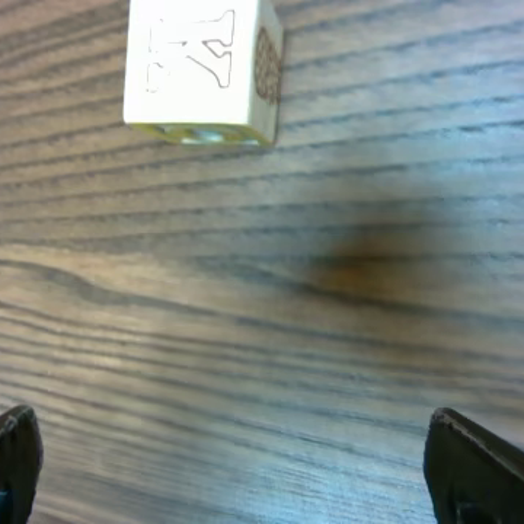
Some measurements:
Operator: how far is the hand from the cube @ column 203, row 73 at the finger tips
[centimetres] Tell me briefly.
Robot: Distance from the claw tips to the cube @ column 203, row 73 is estimated at 7.6 centimetres.
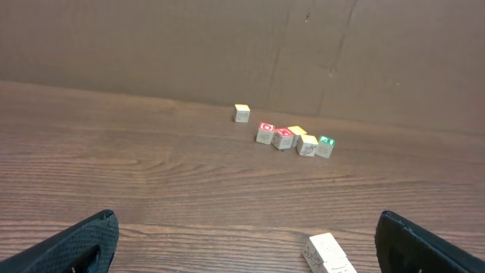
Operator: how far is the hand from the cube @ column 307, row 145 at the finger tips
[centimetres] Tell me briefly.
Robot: Distance from the claw tips to the cube @ column 307, row 145 is estimated at 38.6 centimetres.
